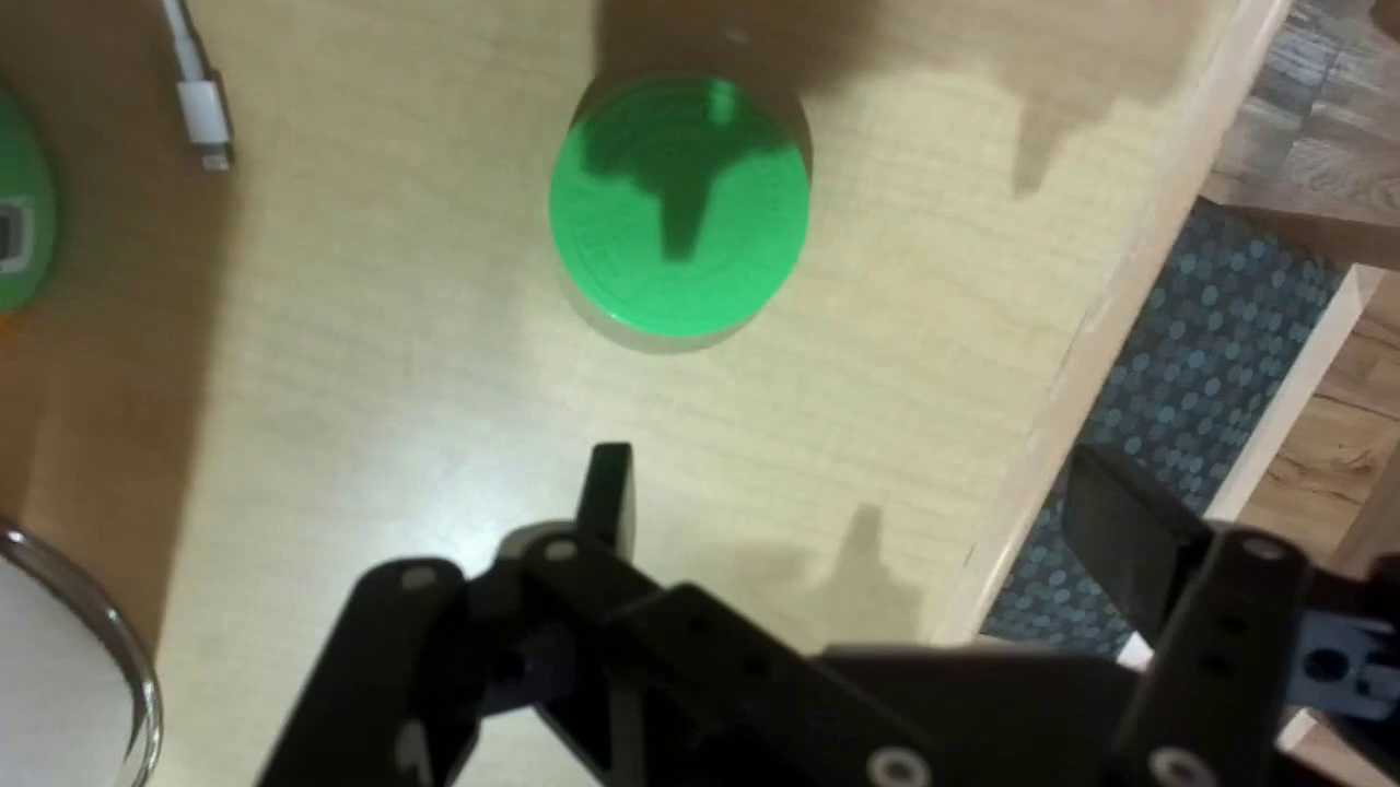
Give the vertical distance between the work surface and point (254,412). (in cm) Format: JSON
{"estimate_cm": 0}
